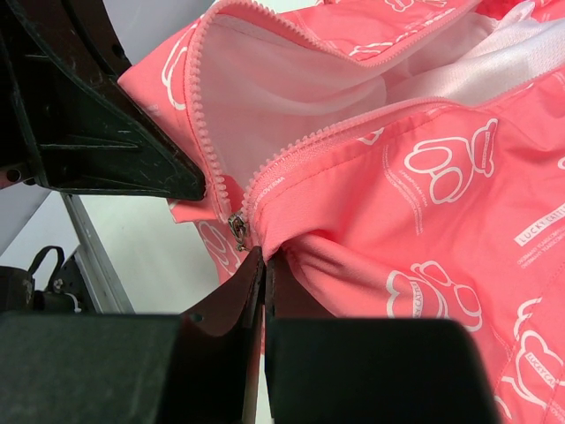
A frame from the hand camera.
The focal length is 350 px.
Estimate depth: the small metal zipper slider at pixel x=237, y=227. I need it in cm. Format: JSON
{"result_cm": 15.2}
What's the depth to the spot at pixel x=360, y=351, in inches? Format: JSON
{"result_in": 1.3}
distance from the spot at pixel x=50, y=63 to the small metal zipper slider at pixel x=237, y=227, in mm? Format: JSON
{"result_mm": 111}
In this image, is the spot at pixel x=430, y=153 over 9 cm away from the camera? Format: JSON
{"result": true}
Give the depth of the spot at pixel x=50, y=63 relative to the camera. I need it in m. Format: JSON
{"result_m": 0.153}
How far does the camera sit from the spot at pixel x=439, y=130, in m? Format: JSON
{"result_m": 0.207}
